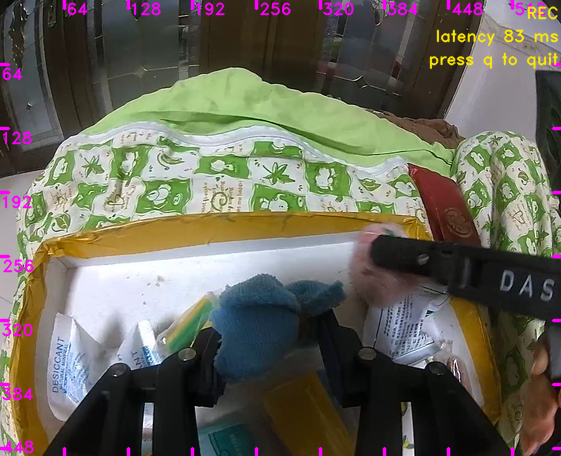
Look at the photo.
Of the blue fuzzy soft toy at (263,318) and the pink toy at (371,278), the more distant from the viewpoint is the pink toy.
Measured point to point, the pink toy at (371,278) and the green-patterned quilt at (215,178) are 5.4 inches apart.
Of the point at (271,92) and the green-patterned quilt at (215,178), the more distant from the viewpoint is the point at (271,92).
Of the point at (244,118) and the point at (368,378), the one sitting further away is the point at (244,118).
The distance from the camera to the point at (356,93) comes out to 31.1 inches.
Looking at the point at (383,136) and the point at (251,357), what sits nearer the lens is the point at (251,357).
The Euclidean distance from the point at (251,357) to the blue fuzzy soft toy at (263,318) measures 0.6 inches.
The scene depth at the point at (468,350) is 4.7 inches.
